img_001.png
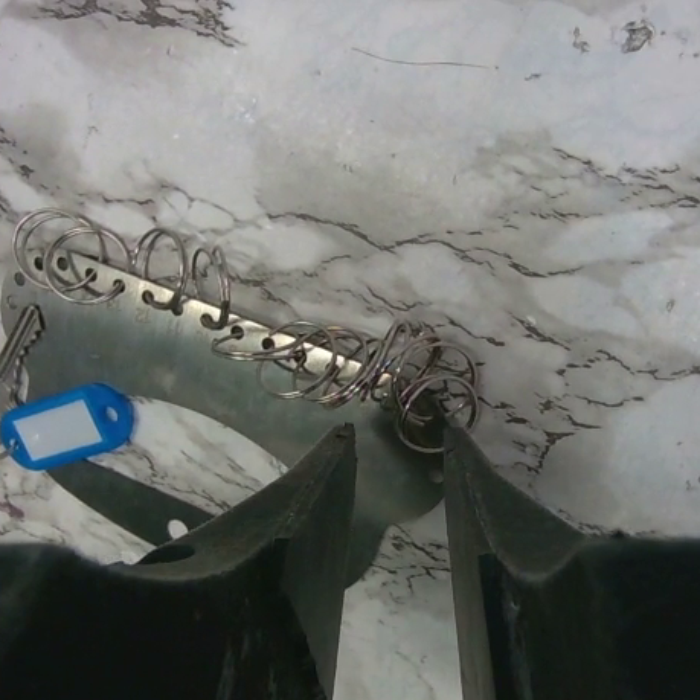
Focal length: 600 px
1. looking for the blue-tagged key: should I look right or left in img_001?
Left
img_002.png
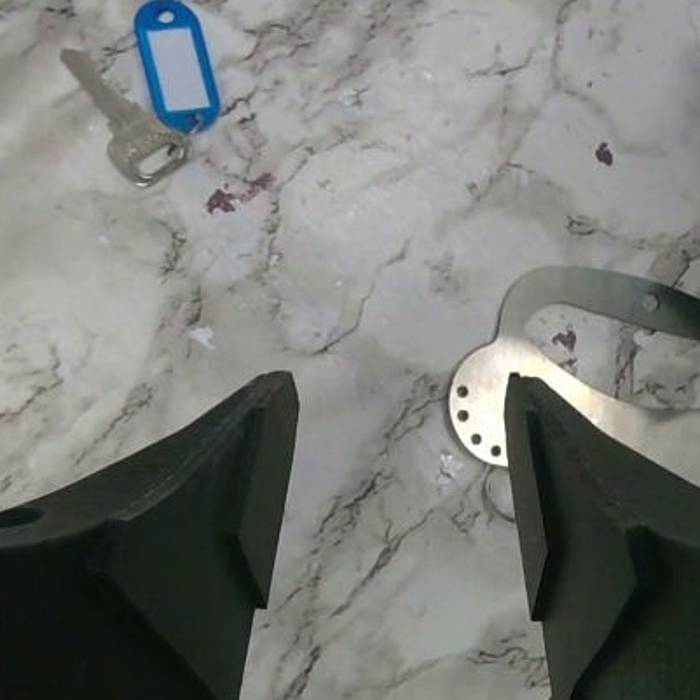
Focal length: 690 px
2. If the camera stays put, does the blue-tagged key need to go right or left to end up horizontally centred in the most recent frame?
Right
